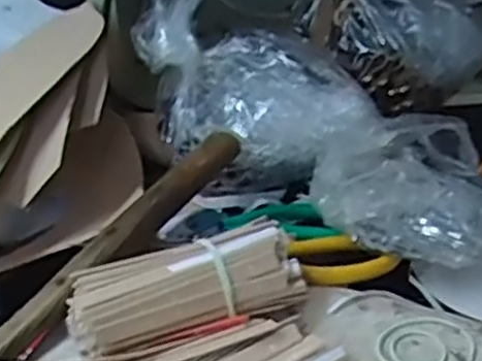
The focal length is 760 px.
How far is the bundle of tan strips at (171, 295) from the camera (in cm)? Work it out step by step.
Opposite edges: (68, 330), (299, 264)
True size ≈ 12.3 cm
Apparent size = √((299 − 68)² + (330 − 264)²) = 240 px
Distance = focal length × true size / apparent size = 760 × 12.3 / 240 = 39.0 cm
